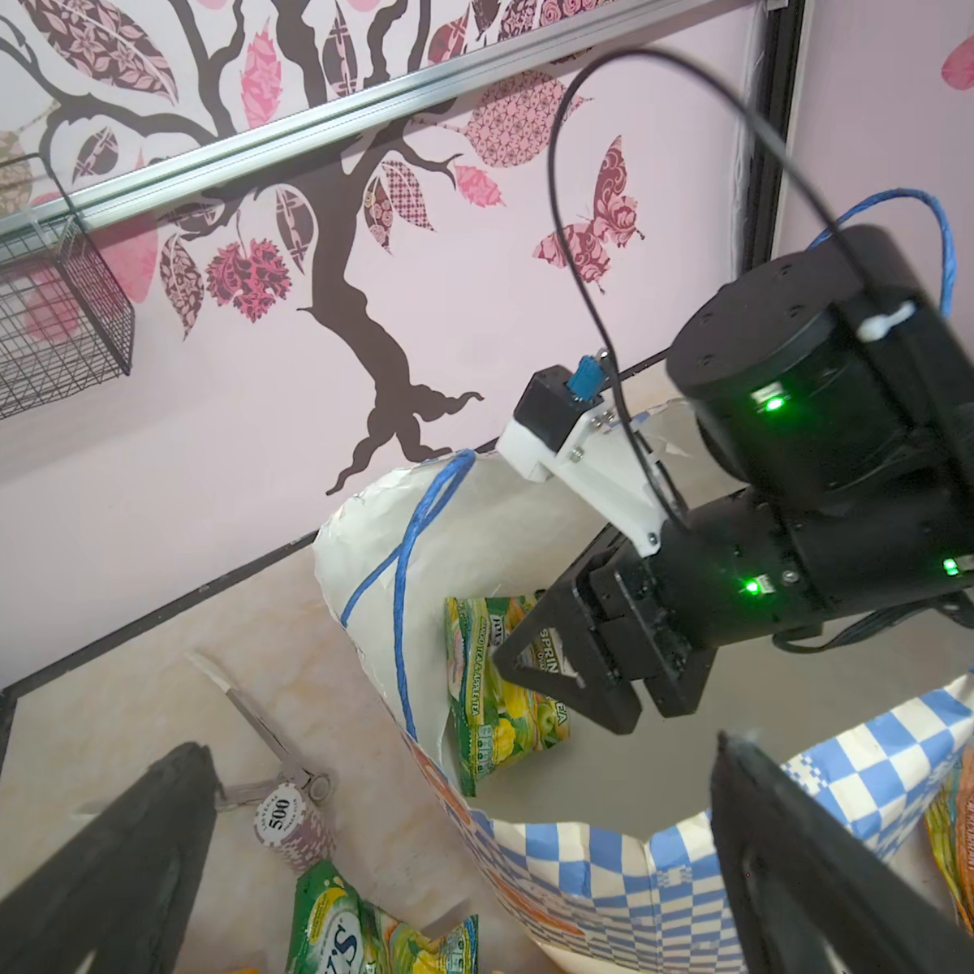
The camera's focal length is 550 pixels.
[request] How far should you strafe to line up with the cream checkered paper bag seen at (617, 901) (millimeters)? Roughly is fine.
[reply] 56 millimeters to the right.
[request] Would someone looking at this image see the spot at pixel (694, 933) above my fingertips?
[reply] No.
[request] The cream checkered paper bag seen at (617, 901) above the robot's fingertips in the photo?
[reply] No.
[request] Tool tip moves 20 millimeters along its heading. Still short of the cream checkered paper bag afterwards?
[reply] Yes.
